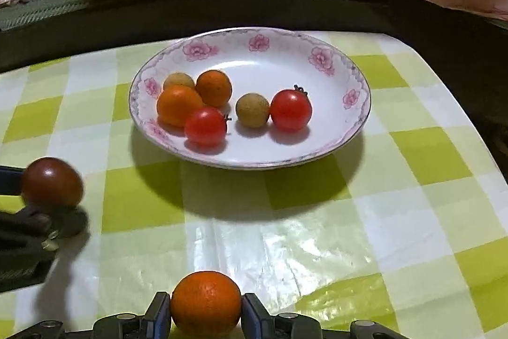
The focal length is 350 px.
If the dark red tomato @ <207, 123> gets picked up only if it is not closer to the camera than the orange fruit @ <207, 302>, does the dark red tomato @ <207, 123> get picked up?
=> Yes.
Making a collage where they overlap and the real depth order is kept, which of the orange fruit @ <207, 302> or the dark red tomato @ <207, 123> goes in front?
=> The orange fruit.
